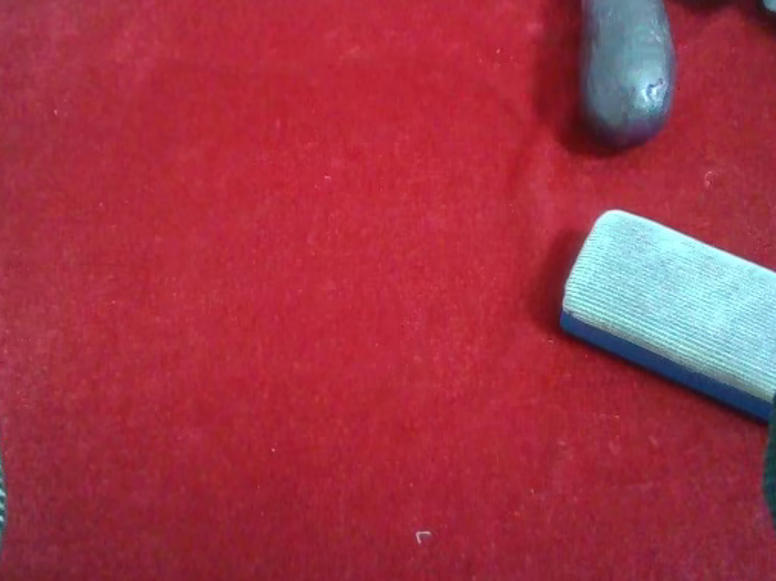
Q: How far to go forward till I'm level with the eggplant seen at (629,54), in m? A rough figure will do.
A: 0.33 metres
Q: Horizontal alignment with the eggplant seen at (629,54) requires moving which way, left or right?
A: right
